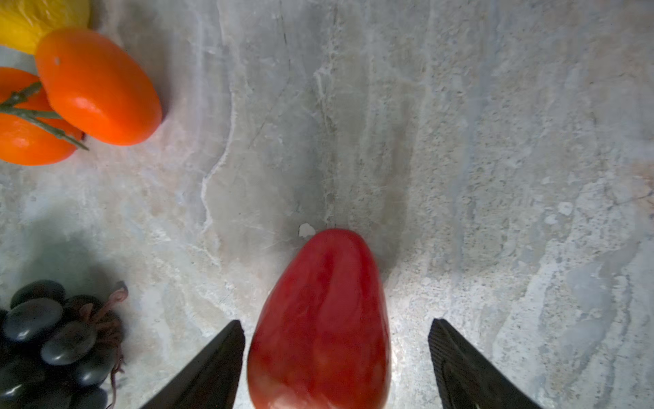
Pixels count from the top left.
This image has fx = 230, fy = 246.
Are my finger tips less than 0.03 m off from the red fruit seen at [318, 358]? yes
